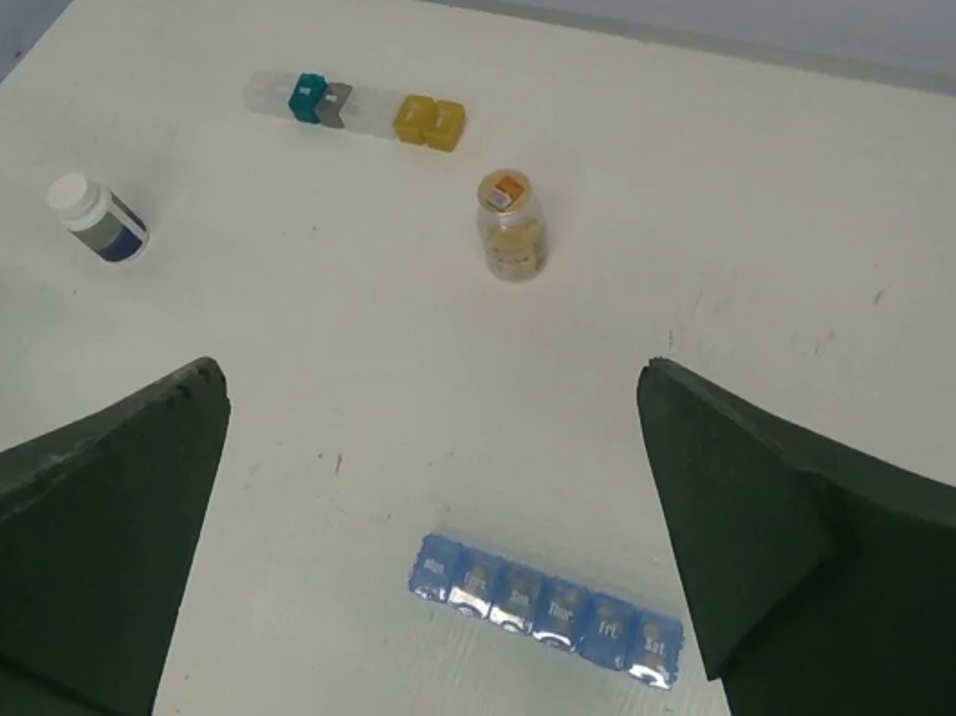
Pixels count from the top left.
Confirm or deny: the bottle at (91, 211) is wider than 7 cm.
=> No.
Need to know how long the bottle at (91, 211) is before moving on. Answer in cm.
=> Somewhere around 9.2 cm.
